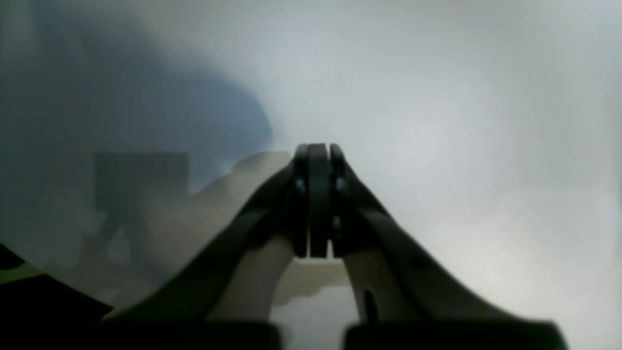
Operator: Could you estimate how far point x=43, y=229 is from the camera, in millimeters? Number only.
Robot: 162
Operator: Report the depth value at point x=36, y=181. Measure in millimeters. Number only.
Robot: 158
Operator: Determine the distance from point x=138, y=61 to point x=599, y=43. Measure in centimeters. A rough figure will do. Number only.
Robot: 28
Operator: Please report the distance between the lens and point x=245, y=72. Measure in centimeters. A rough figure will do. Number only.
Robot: 16
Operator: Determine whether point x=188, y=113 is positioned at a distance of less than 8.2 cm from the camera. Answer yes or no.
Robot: No
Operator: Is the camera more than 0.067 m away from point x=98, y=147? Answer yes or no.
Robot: Yes
